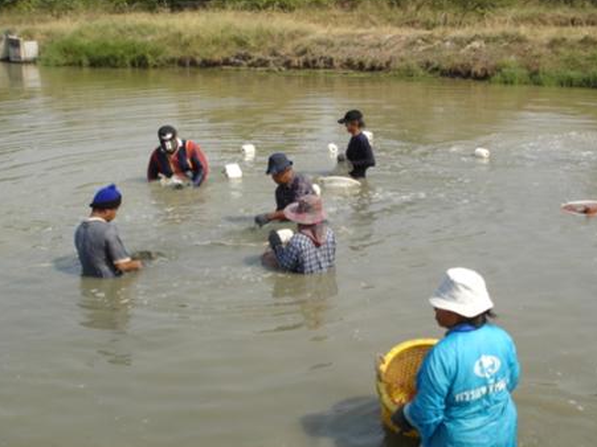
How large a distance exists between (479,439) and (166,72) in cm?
3036

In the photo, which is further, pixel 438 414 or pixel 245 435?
pixel 245 435

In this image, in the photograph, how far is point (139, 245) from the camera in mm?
9162

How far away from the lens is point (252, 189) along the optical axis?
1170 cm

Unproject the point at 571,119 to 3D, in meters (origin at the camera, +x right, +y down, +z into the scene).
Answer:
(6.37, -2.43, 17.83)

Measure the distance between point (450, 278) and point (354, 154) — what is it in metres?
7.73

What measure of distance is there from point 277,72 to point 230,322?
25.9 meters

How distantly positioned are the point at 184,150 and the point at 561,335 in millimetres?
7010

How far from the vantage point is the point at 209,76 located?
3102 centimetres

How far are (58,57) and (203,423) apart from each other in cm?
3469

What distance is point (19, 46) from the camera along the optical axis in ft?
126

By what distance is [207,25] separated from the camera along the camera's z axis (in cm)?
3710

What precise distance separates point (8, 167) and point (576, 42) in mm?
20453

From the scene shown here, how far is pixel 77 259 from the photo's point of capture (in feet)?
28.3

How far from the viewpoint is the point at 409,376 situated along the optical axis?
5.10 m

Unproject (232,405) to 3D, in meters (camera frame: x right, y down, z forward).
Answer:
(-0.46, 1.27, 5.40)

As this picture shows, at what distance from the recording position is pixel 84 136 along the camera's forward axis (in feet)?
54.7

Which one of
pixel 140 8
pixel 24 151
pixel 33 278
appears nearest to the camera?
pixel 33 278

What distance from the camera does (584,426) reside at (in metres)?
4.99

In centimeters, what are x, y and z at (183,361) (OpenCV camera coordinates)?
(-90, 108, 607)

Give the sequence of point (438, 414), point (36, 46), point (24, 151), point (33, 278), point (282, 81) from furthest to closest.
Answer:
point (36, 46) → point (282, 81) → point (24, 151) → point (33, 278) → point (438, 414)

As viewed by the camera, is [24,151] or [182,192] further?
[24,151]

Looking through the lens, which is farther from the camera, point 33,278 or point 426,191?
point 426,191
